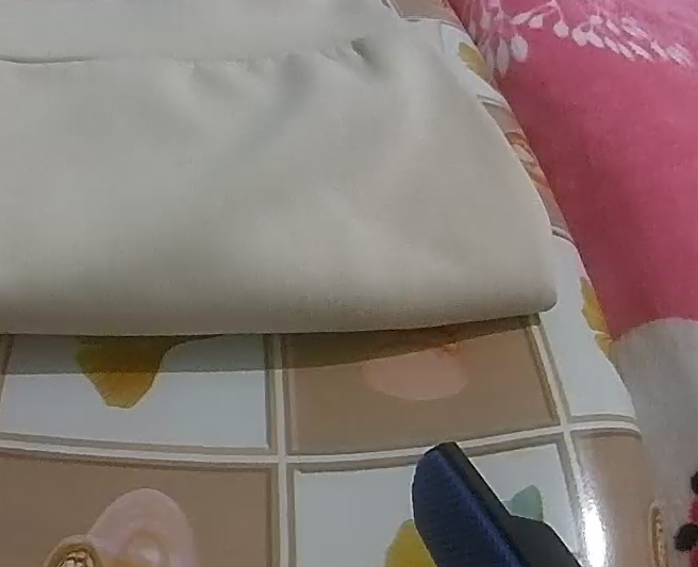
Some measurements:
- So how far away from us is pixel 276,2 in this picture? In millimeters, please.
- approximately 333 mm
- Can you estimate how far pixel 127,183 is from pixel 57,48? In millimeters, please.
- approximately 108 mm
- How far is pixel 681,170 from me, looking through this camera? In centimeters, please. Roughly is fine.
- approximately 31 cm
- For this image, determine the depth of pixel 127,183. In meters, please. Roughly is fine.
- approximately 0.22 m
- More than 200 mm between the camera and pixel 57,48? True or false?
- true
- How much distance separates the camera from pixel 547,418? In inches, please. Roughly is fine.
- approximately 9 in
